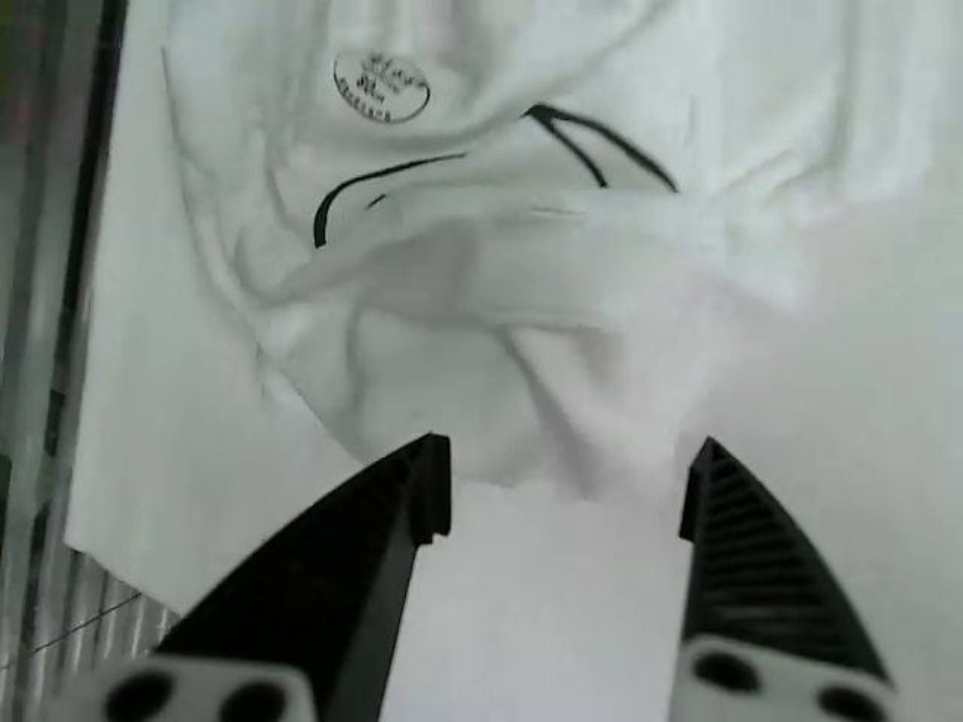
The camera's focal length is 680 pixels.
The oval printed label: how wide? Approximately 1.8 cm.
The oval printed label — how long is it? Approximately 2.8 cm.
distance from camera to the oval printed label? Approximately 18.7 cm.
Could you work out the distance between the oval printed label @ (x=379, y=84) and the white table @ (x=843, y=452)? Approximately 15.3 cm.
